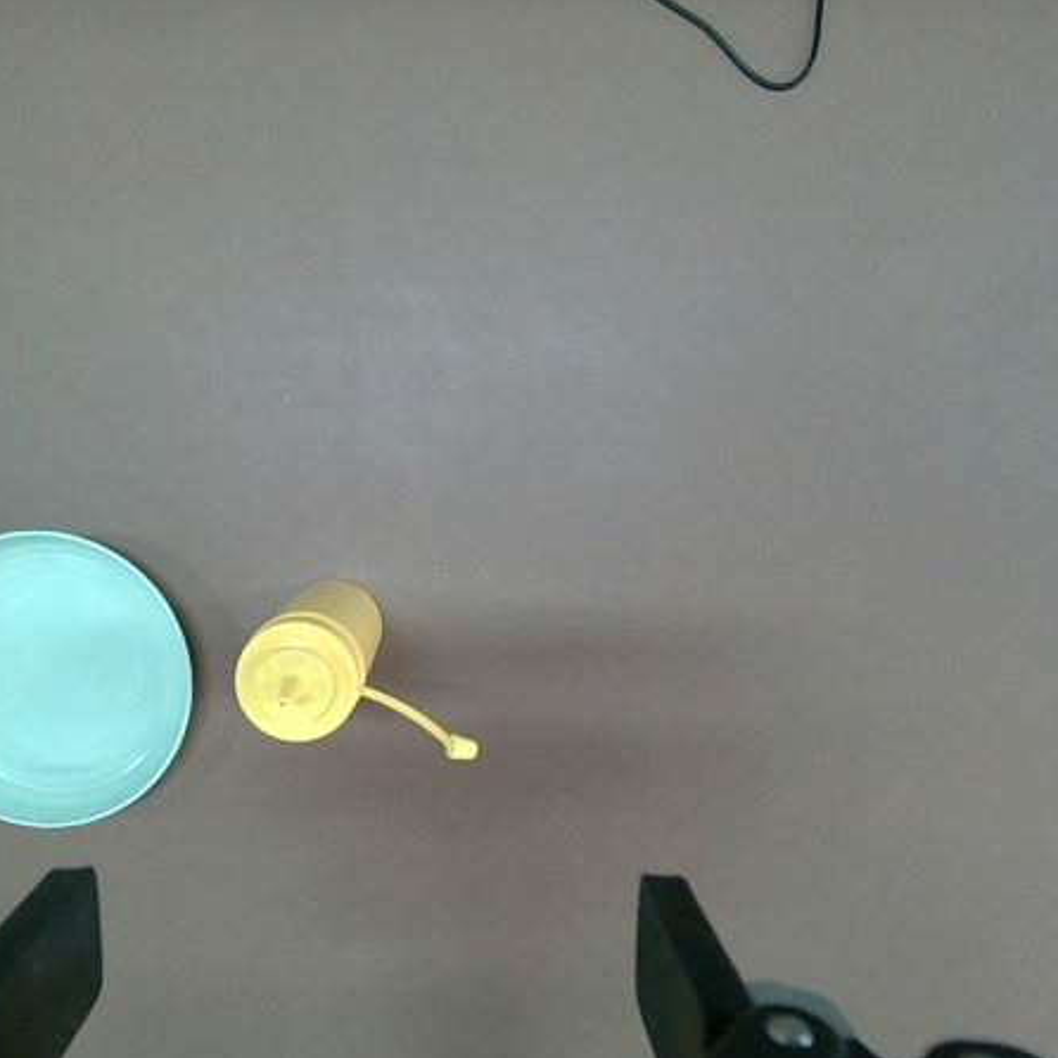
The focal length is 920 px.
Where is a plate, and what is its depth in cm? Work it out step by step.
Pixel: (43, 677)
Opposite edges: (42, 532), (42, 826)
Size in pixels = 826 − 532 = 294 px
Physical size ≈ 19.8 cm
Depth = focal length × physical size ÷ size in pixels = 920 × 19.8 ÷ 294 = 62.0 cm
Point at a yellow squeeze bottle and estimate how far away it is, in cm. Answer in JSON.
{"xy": [302, 672], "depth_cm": 44.7}
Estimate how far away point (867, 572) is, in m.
0.612
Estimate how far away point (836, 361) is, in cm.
59.9
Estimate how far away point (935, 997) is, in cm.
64.2
